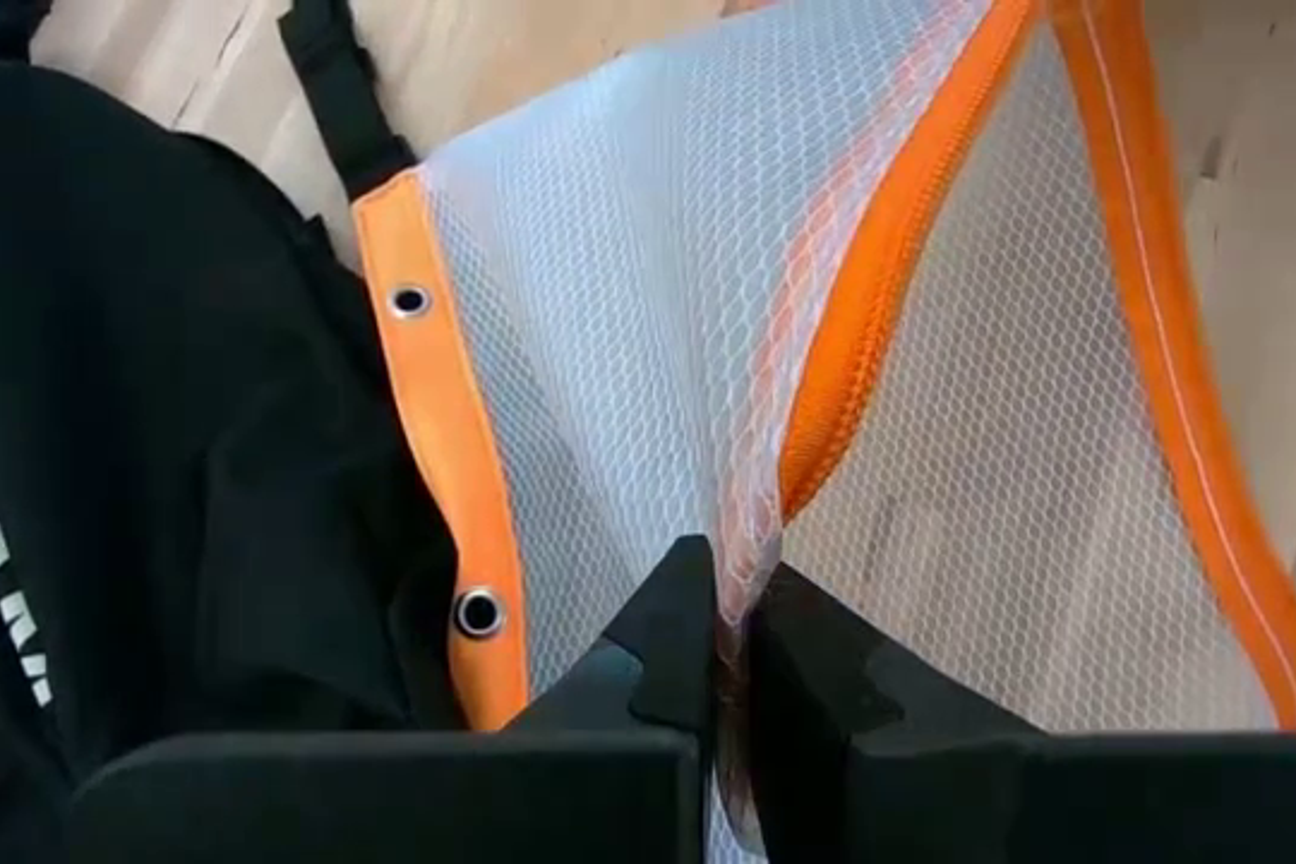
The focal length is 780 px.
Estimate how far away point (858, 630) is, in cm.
7.6
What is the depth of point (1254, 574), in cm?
20.7
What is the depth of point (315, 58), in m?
0.321
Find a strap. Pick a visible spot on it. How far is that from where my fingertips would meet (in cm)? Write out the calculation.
Where the fingertips would meet: pixel (724, 575), depth: about 11.0 cm
Strap: pixel (334, 63), depth: about 31.8 cm
Ahead = object depth - fingertip depth = 31.8 - 11.0 = 20.8 cm
Right of the fingertips: about -14.1 cm
Down from the fingertips: about -17.4 cm
Total distance = sqrt(ahead^2 + right^2 + down^2) = sqrt(20.8^2 + (-14.1)^2 + (-17.4)^2) = 30.6 cm
